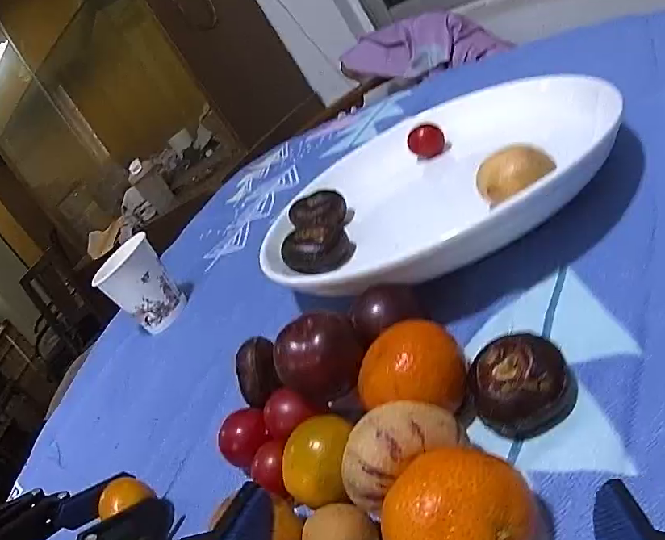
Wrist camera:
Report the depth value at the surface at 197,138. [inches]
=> About 67.7 inches.
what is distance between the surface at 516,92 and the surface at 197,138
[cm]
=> 153.5 centimeters or so.
